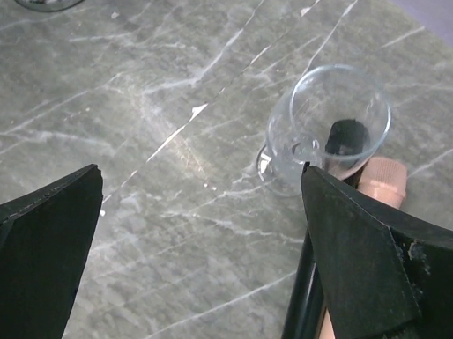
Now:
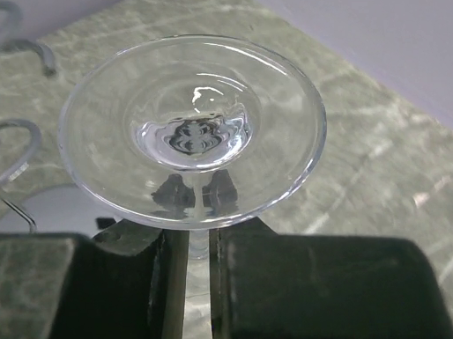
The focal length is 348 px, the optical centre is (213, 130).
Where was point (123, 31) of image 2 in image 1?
out of view
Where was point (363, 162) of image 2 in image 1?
out of view
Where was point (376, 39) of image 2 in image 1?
out of view
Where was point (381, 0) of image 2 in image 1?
out of view
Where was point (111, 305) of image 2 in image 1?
on the gripper
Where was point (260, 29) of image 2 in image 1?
out of view
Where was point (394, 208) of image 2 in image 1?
[287, 19]
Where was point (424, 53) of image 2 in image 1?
out of view
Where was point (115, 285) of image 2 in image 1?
on the gripper
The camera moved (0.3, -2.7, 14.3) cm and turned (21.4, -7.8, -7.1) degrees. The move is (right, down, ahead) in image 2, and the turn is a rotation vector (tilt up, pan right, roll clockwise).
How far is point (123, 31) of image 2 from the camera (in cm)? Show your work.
Same point in image 1: out of view, so can't triangulate
Depth ≈ 51.8 cm
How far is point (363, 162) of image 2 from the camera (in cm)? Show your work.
Same point in image 1: out of view, so can't triangulate
Depth ≈ 34.3 cm
